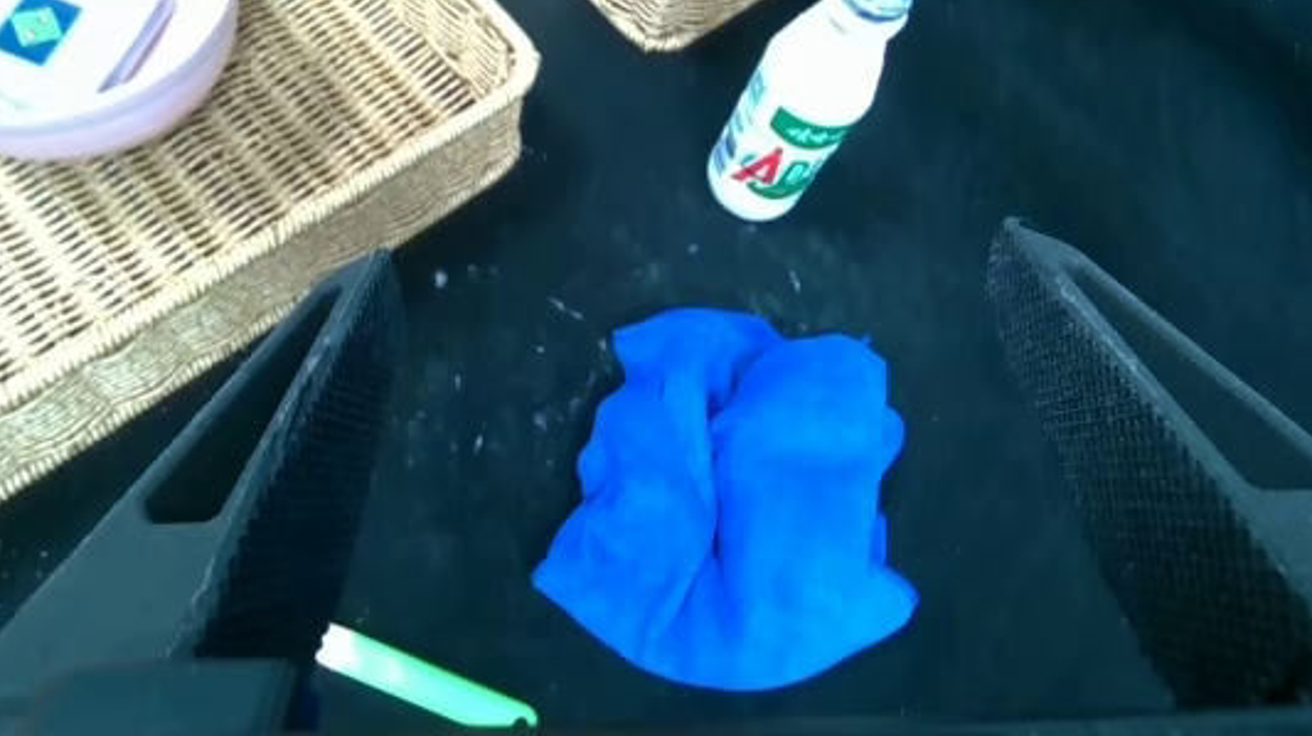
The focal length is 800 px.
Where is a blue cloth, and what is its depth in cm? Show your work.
Pixel: (712, 564)
Opposite edges: (703, 684), (782, 341)
Apparent size = √((782 - 703)² + (684 - 341)²) = 352 px
Physical size ≈ 14.1 cm
Distance = focal length × physical size / apparent size = 800 × 14.1 / 352 = 32.0 cm
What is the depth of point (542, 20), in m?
0.446
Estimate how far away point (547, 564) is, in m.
0.307
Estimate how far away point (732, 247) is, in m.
0.411
